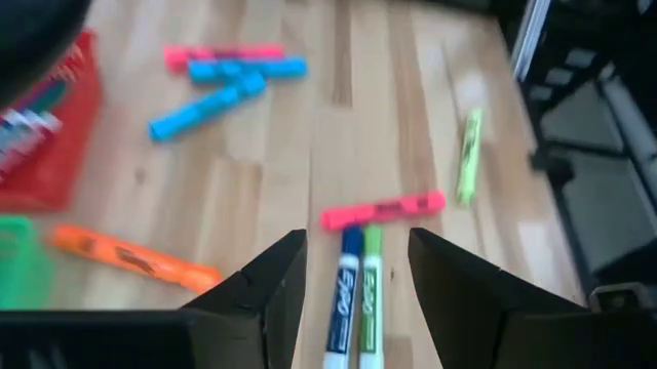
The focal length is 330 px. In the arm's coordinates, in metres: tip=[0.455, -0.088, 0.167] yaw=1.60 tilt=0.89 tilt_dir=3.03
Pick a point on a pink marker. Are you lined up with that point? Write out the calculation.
Pink marker: at (425, 204)
Where the gripper would land, going straight down: (306, 323)
Gap right in the picture ≈ 0.105 m
Gap up in the picture ≈ 0.104 m
Picture right, in the arm's axes = (cos(yaw), sin(yaw)) = (cos(1.60), sin(1.60)) = (-0.029, 1.000)
Picture up, in the arm's axes = (-sin(yaw), cos(yaw)) = (-1.000, -0.029)
Move = gap right * picture right + gap up * picture up = 0.105 * (-0.029, 1.000) + 0.104 * (-1.000, -0.029) = (-0.107, 0.102) m
New position = tip + move = (0.455, -0.088) + (-0.107, 0.102) = (0.348, 0.014) m
Distance to move = sqrt((-0.107)^2 + 0.102^2) = 0.148 m
Lined up (within 0.02 m)? 0.148 >= 0.02, so no
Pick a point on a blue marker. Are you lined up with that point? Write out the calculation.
Blue marker: at (341, 306)
Where the gripper would land, going straight down: (306, 323)
Gap right in the picture ≈ 0.024 m
Gap up in the picture ≈ 0.010 m
Picture right, in the arm's axes = (cos(yaw), sin(yaw)) = (cos(1.60), sin(1.60)) = (-0.029, 1.000)
Picture up, in the arm's axes = (-sin(yaw), cos(yaw)) = (-1.000, -0.029)
Move = gap right * picture right + gap up * picture up = 0.024 * (-0.029, 1.000) + 0.010 * (-1.000, -0.029) = (-0.011, 0.024) m
New position = tip + move = (0.455, -0.088) + (-0.011, 0.024) = (0.444, -0.064) m
Distance to move = sqrt((-0.011)^2 + 0.024^2) = 0.026 m
Lined up (within 0.02 m)? 0.026 >= 0.02, so no
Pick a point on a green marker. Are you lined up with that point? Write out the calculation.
Green marker: at (466, 190)
Where the gripper would land, going straight down: (306, 323)
Gap right in the picture ≈ 0.153 m
Gap up in the picture ≈ 0.126 m
Picture right, in the arm's axes = (cos(yaw), sin(yaw)) = (cos(1.60), sin(1.60)) = (-0.029, 1.000)
Picture up, in the arm's axes = (-sin(yaw), cos(yaw)) = (-1.000, -0.029)
Move = gap right * picture right + gap up * picture up = 0.153 * (-0.029, 1.000) + 0.126 * (-1.000, -0.029) = (-0.130, 0.149) m
New position = tip + move = (0.455, -0.088) + (-0.130, 0.149) = (0.325, 0.061) m
Distance to move = sqrt((-0.130)^2 + 0.149^2) = 0.198 m
Lined up (within 0.02 m)? 0.198 >= 0.02, so no
